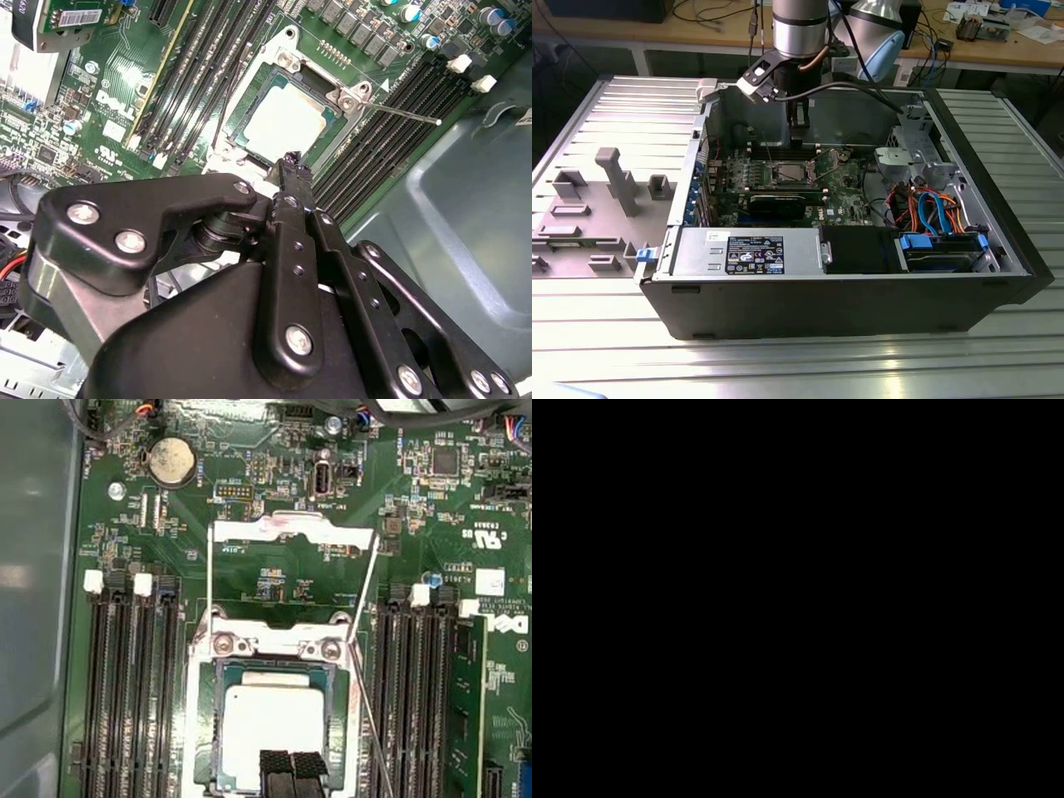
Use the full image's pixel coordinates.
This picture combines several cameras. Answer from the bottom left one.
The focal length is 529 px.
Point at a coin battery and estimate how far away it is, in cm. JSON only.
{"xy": [172, 461], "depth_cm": 23.0}
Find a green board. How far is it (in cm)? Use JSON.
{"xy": [264, 426], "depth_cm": 23.7}
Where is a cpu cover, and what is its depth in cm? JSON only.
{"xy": [292, 530], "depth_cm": 23.2}
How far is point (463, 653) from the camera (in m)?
0.217
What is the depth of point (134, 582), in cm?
21.9
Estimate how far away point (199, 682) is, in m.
0.229
